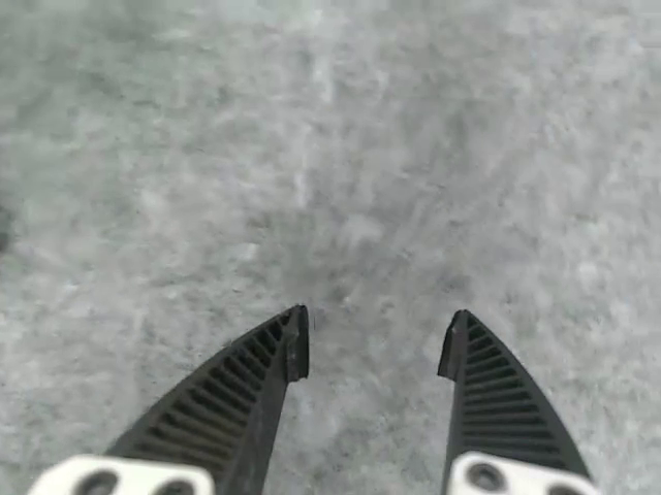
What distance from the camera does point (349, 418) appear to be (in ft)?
0.483

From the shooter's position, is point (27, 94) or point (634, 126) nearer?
point (27, 94)

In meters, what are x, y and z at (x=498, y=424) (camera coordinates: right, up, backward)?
(0.032, -0.034, -0.088)

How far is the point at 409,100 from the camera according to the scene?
0.151m

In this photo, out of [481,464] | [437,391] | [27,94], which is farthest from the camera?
[437,391]

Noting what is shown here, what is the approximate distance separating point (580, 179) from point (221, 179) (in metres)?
0.121

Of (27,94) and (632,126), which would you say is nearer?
(27,94)

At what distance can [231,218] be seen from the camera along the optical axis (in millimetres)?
141

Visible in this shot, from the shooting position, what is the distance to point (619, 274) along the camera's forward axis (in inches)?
6.45

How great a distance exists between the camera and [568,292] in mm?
160

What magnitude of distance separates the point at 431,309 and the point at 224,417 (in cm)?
8.4

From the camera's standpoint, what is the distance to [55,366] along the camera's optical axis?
0.132 metres

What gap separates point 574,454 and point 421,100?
0.110 metres

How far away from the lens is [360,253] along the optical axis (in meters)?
0.148

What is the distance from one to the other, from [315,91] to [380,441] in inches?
4.42

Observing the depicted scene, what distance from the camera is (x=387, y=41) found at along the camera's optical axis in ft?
0.490

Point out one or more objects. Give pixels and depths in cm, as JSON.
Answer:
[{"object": "grey carpet", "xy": [413, 155], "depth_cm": 15.2}]

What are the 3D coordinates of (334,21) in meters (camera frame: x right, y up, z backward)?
(0.002, 0.069, -0.147)
